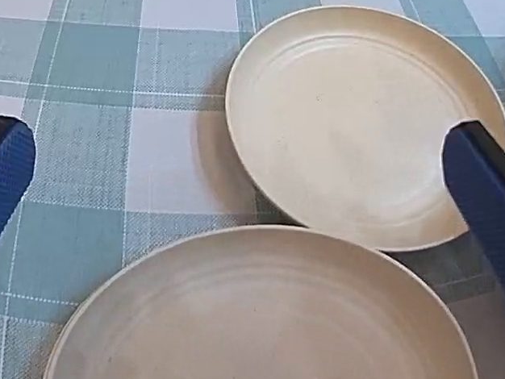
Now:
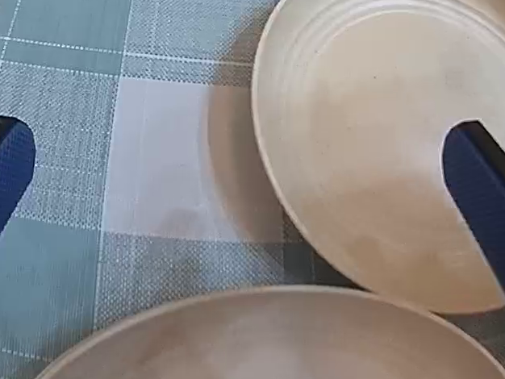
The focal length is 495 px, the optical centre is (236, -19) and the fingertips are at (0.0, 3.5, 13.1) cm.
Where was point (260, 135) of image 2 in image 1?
[236, 141]
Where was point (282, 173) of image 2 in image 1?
[255, 166]
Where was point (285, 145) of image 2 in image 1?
[255, 147]
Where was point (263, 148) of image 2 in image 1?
[239, 150]
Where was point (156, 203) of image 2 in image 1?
[163, 191]
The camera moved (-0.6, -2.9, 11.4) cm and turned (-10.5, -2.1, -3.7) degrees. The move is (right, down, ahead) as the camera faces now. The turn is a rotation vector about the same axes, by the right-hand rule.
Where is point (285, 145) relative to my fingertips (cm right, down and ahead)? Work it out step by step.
In image 1: (255, 147)
Lens distortion: small
Without the rotation = (255, 147) rotated by (10.5, 2.1, 3.7) degrees = (265, 53)
Shift in y = 53 - 145 = -92 px
Pixels from centre = 53 - (-19) = 72 px
Depth = (focal length × move down - pixels from centre × move ahead) / shift = (495 × (-2.9) - 72 × 11.4) / (-92) = (-1435.5 - 820.8) / (-92) = -2256.3 / (-92) = 24.5 cm
Right of the camera ≈ 2.5 cm
Down from the camera ≈ 8.5 cm
From the fingertips = (right, down, depth) - fingertips = (2.5, 8.5, 24.5) - (0.0, 3.5, 13.1) = (2.5, 5.0, 11.4) cm
Between the fingers? no
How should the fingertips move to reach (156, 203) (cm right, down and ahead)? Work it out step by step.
In image 1: (163, 191)
Lens distortion: significant, but it mostly cancels in the depth
Without the rotation = (163, 191) rotated by (10.5, 2.1, 3.7) degrees = (175, 86)
Shift in y = 86 - 203 = -117 px
Pixels from centre = 86 - (-19) = 105 px
Depth = (focal length × move down - pixels from centre × move ahead) / shift = (495 × (-2.9) - 105 × 11.4) / (-117) = (-1435.5 - 1197) / (-117) = -2632.5 / (-117) = 22.5 cm
Right of the camera ≈ -4.0 cm
Down from the camera ≈ 11.1 cm
From the fingertips = (right, down, depth) - fingertips = (-4.0, 11.1, 22.5) - (0.0, 3.5, 13.1) = (-4.0, 7.6, 9.4) cm
Between the fingers? no
